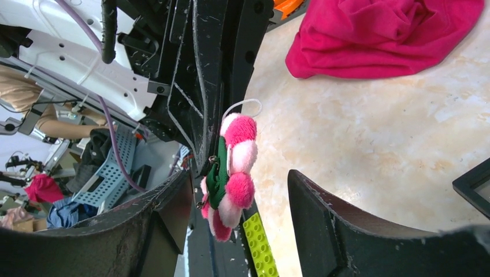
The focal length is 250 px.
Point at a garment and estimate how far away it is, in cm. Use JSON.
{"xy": [364, 38], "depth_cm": 30.6}
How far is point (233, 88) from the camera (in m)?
0.162
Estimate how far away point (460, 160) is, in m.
0.222
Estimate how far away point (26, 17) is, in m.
0.295
